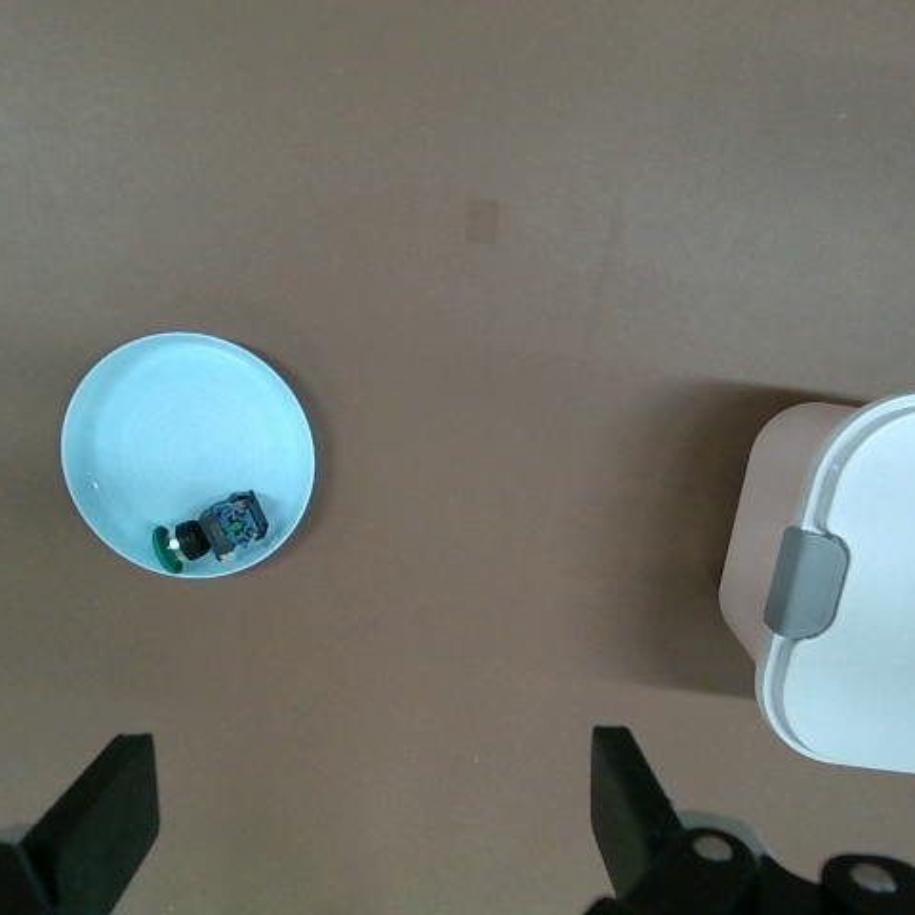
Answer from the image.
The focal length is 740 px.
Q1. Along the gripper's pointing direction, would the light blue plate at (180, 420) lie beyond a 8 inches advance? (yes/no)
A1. Yes.

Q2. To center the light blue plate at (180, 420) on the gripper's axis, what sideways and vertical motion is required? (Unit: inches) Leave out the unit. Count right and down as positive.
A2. [-6.8, -2.4]

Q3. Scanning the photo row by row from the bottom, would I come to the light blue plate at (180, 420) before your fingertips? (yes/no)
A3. No.

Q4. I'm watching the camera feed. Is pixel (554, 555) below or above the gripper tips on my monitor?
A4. Above.

